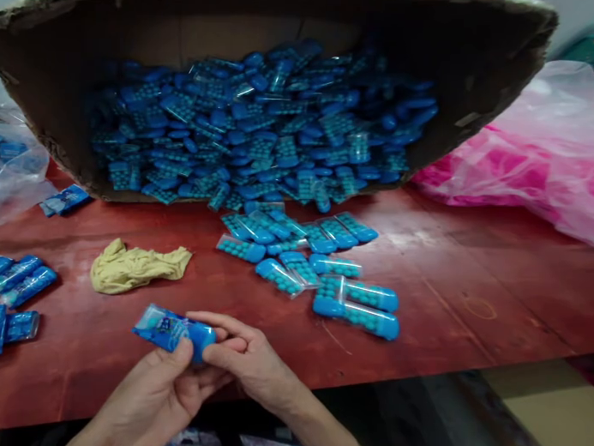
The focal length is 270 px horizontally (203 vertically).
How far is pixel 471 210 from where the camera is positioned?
0.641 metres

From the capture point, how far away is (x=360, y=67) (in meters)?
0.505

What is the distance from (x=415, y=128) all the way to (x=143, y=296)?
539mm

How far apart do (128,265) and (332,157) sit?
41.3 cm

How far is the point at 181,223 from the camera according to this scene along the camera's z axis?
0.429 m

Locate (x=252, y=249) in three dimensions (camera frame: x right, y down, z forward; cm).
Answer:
(-6.7, 5.4, 41.5)

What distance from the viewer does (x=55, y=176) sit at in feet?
1.351

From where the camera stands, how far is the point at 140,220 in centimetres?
41.2

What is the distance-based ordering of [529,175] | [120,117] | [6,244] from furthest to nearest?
[529,175] → [120,117] → [6,244]

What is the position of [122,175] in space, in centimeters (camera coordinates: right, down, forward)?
(-30.4, -10.8, 40.7)

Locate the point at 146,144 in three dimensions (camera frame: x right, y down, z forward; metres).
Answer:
(-0.273, -0.196, 0.431)

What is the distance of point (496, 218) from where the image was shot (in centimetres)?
64.2

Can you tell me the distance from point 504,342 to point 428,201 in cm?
29.2

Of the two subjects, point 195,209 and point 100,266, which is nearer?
point 100,266

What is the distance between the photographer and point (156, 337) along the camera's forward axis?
242 mm

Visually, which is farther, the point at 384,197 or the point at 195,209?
the point at 384,197

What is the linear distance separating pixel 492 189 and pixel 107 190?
0.669 m

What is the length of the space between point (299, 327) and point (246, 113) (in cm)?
44.5

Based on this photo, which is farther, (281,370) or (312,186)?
(312,186)

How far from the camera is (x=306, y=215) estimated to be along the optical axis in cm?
51.3

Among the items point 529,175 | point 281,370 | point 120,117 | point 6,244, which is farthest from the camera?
point 529,175

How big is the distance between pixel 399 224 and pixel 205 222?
13.16 inches

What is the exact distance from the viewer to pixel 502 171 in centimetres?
58.5
